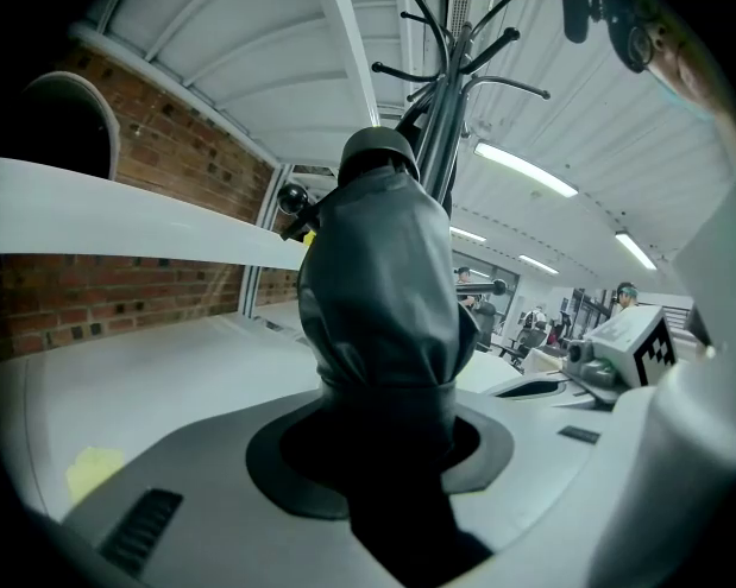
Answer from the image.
Query: Find the distance between the spot at pixel x=243, y=379 and the camera. Tell me briefly.
Result: Estimated at 46.6 centimetres.
Query: Determine the distance from the spot at pixel x=489, y=219 to the spot at pixel x=243, y=379. Tell me briefly.
Result: 445.0 centimetres or so.
Query: depth of the umbrella at x=379, y=291
Tell me briefly.
Result: Roughly 6.6 centimetres.
Query: Any idea how far the umbrella at x=379, y=291 is from the spot at pixel x=354, y=348? Tell me briefly.
Result: About 2.4 centimetres apart.
Query: Depth reading at the spot at pixel x=421, y=322? Tell me briefly.
Result: 6.5 centimetres from the camera.
Query: Check whether the spot at pixel x=269, y=413 lies at a greater depth than the spot at pixel x=489, y=219. True or false?
Result: False
